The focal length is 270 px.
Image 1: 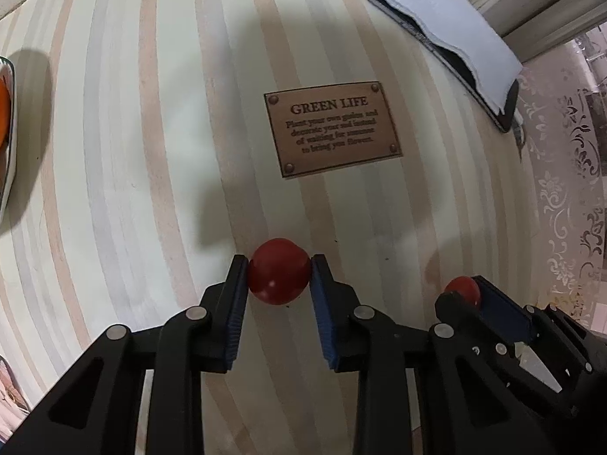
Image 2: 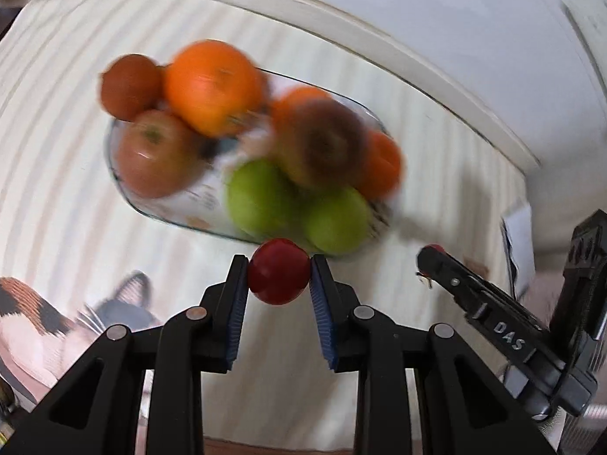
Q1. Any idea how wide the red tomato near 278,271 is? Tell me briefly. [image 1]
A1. Approximately 2.8 cm.

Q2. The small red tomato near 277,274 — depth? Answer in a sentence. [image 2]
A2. I'd estimate 10.8 cm.

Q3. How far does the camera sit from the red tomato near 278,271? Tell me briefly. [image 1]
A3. Approximately 10.8 cm.

